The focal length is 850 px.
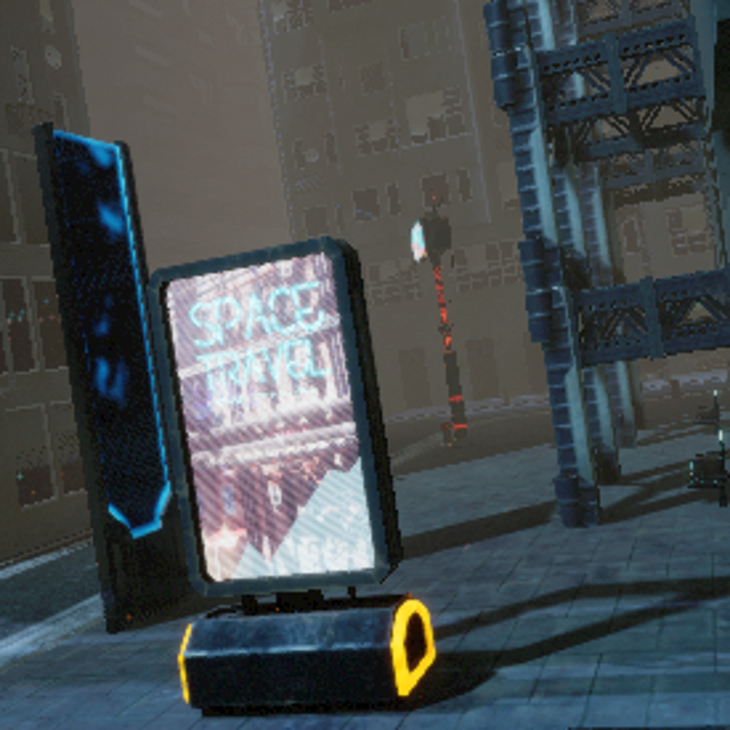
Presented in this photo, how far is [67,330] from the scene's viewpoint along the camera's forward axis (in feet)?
31.0

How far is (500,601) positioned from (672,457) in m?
7.23

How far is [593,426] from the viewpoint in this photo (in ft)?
41.9

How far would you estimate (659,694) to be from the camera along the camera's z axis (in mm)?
5501

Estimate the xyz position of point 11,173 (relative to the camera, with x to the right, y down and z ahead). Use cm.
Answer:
(-809, -452, 2102)

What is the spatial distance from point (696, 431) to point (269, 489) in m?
9.13

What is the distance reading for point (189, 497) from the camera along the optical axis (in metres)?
6.82

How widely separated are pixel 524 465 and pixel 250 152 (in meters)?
52.5

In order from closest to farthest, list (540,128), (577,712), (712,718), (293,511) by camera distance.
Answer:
(712,718), (577,712), (540,128), (293,511)

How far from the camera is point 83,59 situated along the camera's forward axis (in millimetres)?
50618

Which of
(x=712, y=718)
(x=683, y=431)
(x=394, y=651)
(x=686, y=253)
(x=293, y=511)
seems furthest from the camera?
(x=686, y=253)

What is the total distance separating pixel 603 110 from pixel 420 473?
907cm

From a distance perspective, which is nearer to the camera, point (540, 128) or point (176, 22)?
point (540, 128)

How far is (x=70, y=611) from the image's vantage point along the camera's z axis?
11019 millimetres

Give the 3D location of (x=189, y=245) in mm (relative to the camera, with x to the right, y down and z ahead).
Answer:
(-10440, -7469, 54204)

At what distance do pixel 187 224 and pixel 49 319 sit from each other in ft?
115

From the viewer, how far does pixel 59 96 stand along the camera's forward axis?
83.0ft

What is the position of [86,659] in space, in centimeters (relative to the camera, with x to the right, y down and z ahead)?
(-262, 283, 873)

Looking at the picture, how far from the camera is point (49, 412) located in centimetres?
2108

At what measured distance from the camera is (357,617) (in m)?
6.27

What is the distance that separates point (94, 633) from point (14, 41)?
1696cm

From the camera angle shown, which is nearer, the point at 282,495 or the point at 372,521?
the point at 372,521
